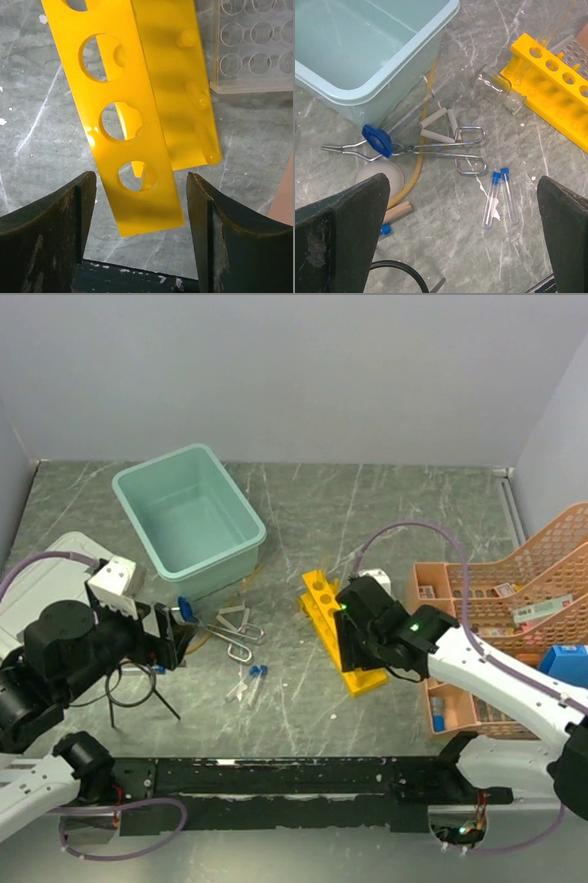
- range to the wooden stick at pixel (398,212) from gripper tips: 23.9 centimeters
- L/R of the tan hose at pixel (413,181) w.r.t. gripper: left
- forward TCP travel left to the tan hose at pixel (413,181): 12.3 centimeters
